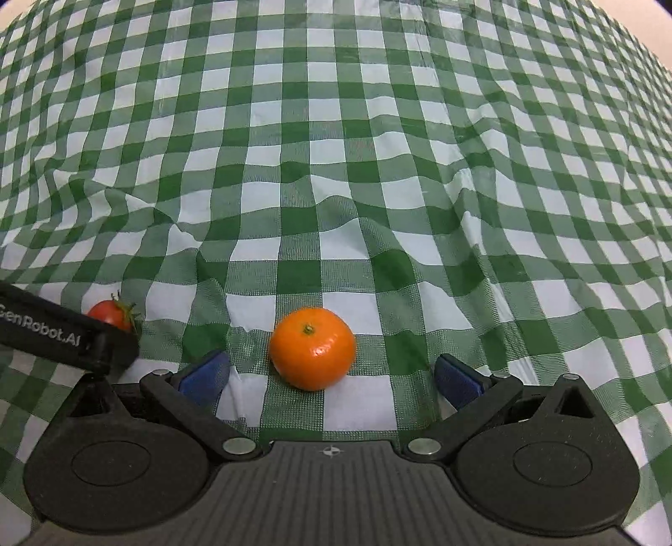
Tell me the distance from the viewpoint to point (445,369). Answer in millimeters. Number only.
119
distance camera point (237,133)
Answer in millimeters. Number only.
281
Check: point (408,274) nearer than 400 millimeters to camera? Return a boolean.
true
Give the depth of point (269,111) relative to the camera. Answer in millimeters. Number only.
286
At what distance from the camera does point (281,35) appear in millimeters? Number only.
285
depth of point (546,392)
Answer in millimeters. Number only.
74
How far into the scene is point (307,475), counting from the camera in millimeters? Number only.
49
